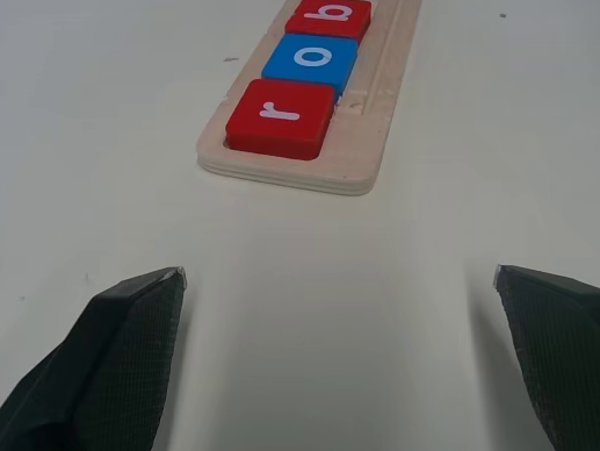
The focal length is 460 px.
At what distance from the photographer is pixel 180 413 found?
0.101 metres

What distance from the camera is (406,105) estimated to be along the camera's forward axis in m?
0.169

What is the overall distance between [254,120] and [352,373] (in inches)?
3.27

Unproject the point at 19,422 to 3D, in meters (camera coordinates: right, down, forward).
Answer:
(-0.036, 0.025, 0.057)

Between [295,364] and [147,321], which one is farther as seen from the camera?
[295,364]

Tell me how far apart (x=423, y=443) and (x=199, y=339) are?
0.186 feet

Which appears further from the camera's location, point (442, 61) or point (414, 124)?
point (442, 61)

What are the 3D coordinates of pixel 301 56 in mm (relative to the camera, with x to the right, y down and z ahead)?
(0, -62, 168)

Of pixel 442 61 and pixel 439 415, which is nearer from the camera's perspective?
pixel 439 415

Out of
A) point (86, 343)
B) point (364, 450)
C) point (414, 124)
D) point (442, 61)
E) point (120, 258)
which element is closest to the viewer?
point (86, 343)

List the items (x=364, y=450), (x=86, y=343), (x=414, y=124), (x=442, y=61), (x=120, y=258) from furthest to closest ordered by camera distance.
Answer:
(x=442, y=61), (x=414, y=124), (x=120, y=258), (x=364, y=450), (x=86, y=343)

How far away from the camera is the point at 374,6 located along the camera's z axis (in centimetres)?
20.9

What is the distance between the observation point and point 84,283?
124 mm

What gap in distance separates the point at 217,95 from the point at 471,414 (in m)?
0.139

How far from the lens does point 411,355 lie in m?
0.108

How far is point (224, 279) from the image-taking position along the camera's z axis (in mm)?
123

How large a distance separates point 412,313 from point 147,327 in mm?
65

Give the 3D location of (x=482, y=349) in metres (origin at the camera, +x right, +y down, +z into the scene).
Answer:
(0.044, 0.030, 0.108)

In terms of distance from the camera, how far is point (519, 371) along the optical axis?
10.4cm

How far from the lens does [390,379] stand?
104 millimetres

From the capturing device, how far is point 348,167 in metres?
0.138

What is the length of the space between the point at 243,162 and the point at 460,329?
79mm

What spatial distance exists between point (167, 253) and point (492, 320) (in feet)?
0.290
